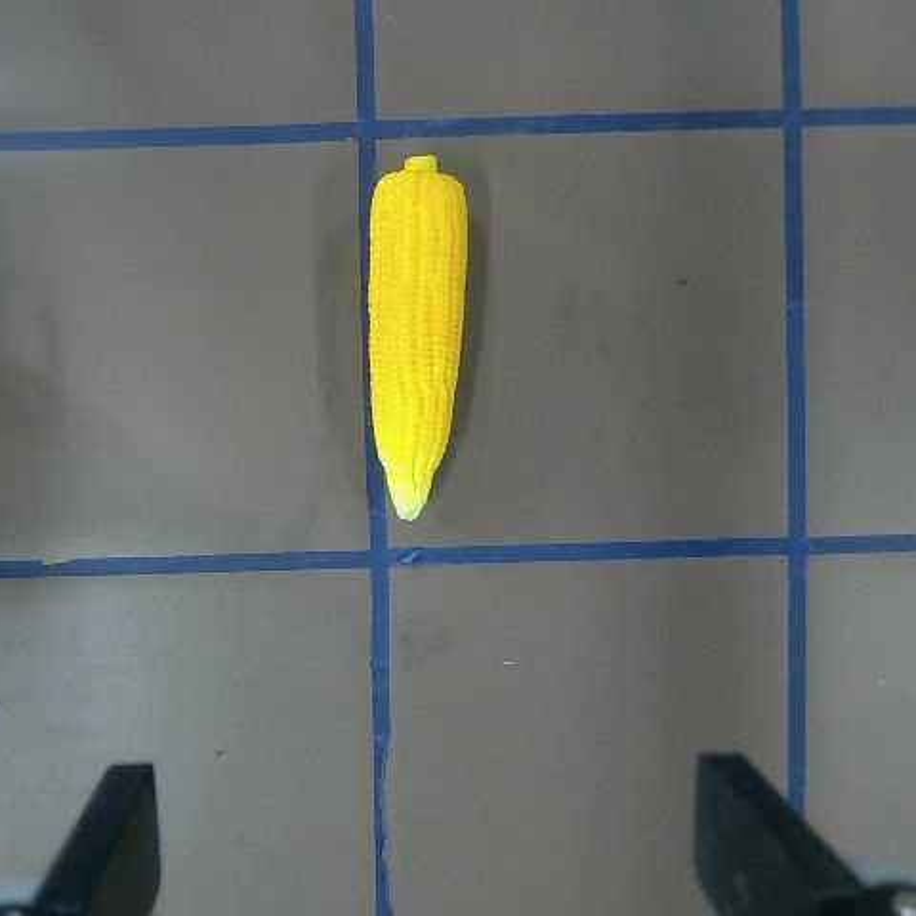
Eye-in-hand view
<question>How far in front of the end effector tip, along its axis, is the corn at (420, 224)?</question>
<answer>30.1 centimetres</answer>
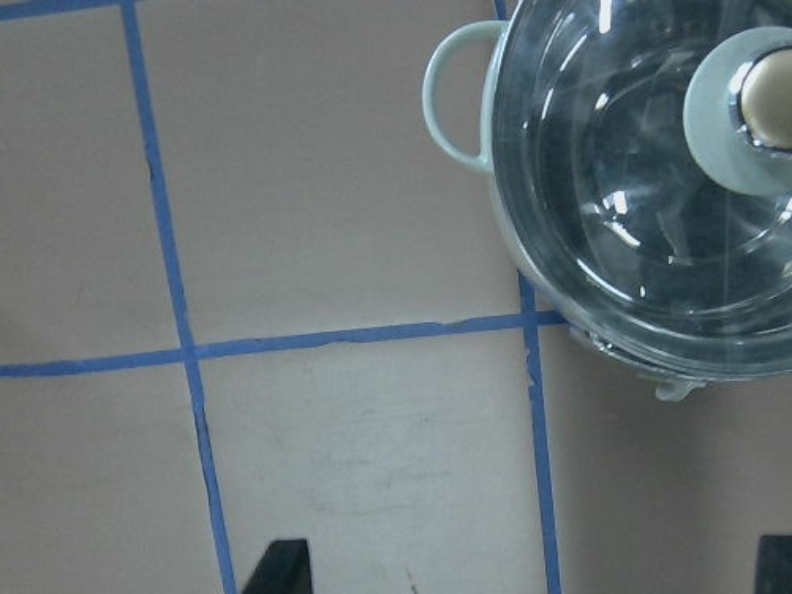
<question>How far in front of the end effector tip, along its axis, is the lid knob at (791, 95)?</question>
<answer>15.6 centimetres</answer>
